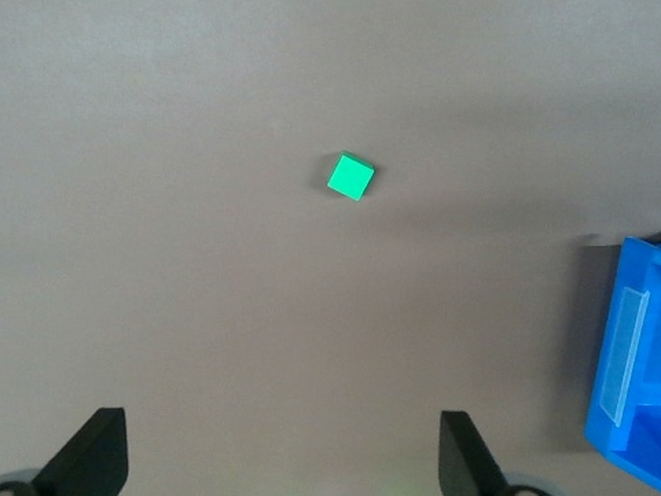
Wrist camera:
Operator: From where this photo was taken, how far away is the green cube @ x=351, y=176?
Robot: 53.0 centimeters
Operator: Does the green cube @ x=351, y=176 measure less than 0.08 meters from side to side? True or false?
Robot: True
